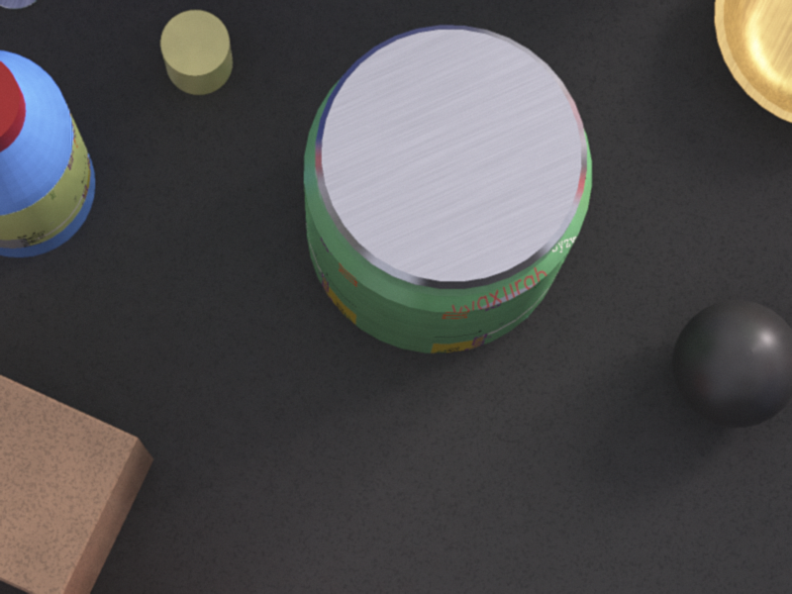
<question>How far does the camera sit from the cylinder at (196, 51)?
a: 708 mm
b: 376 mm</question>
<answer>a</answer>
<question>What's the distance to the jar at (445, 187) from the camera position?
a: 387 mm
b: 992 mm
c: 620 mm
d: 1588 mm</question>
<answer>c</answer>
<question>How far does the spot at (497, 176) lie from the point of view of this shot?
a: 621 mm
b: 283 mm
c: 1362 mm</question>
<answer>a</answer>
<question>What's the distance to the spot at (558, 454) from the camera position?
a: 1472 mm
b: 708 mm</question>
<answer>b</answer>
